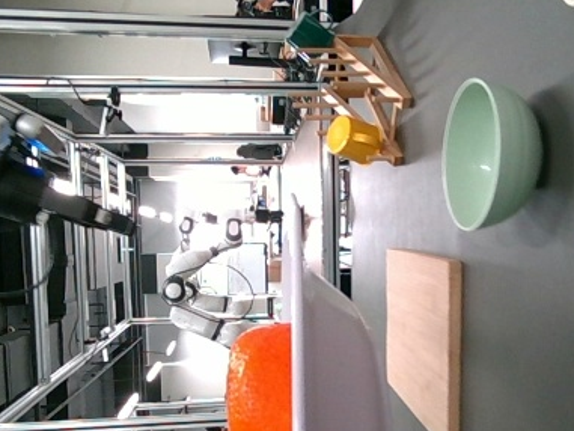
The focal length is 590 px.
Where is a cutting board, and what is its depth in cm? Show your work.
Location: (424, 284)
Opposite edges: (424, 253), (424, 425)
Size in pixels = 425 − 253 = 172 px
Real size ≈ 24.4 cm
Depth = focal length × real size ÷ size in pixels = 590 × 24.4 ÷ 172 = 83.7 cm
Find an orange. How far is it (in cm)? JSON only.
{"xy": [259, 360], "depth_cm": 22.7}
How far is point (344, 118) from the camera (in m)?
0.97
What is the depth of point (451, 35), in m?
0.71
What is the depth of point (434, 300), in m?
0.77
